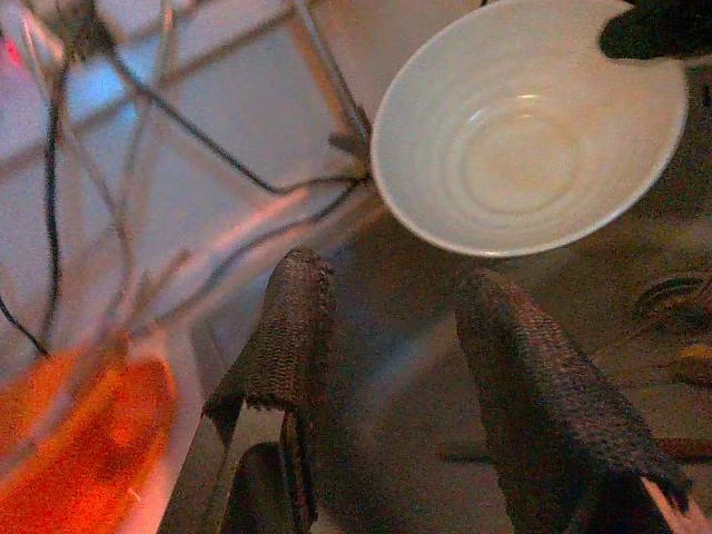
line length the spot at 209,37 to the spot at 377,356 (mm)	357
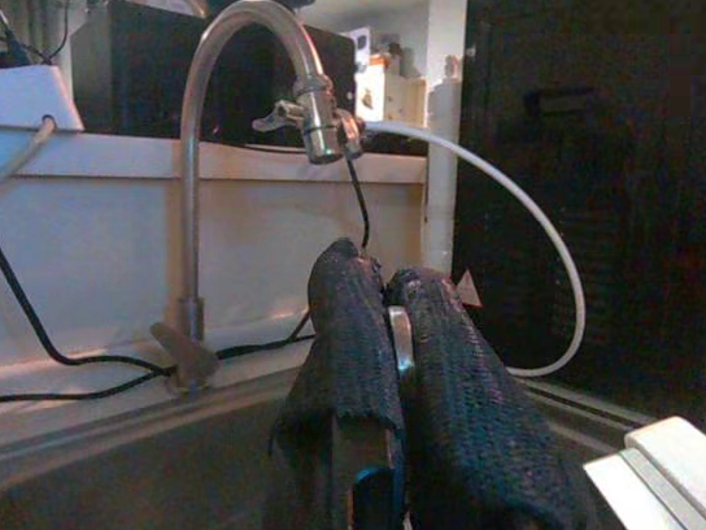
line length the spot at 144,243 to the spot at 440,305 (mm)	464
